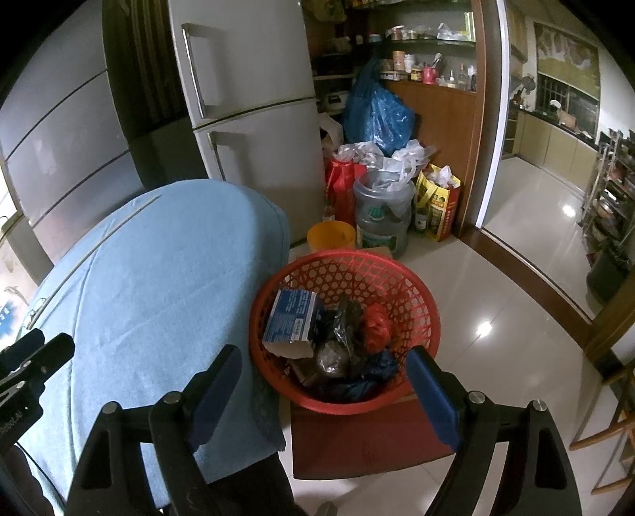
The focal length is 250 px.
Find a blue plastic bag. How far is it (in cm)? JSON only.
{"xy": [376, 115], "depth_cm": 105.1}
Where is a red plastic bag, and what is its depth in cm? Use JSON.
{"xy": [376, 319], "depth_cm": 32.3}
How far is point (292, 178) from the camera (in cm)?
101.9
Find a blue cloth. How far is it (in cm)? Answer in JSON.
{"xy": [149, 310], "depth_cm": 26.9}
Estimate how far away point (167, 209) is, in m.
0.484
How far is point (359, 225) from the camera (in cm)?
107.2
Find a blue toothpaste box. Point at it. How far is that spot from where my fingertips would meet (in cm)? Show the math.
Where the fingertips would meet: pixel (322, 345), depth ≈ 12.9 cm
Blue toothpaste box: pixel (296, 310), depth ≈ 32.4 cm
Forward = object depth - fingertip depth = 32.4 - 12.9 = 19.5 cm
Right of the fingertips ≈ -3.3 cm
Down from the fingertips ≈ 0.7 cm
Distance = √(forward² + right² + down²) = √(19.5² + (-3.3)² + 0.7²) = 19.8 cm
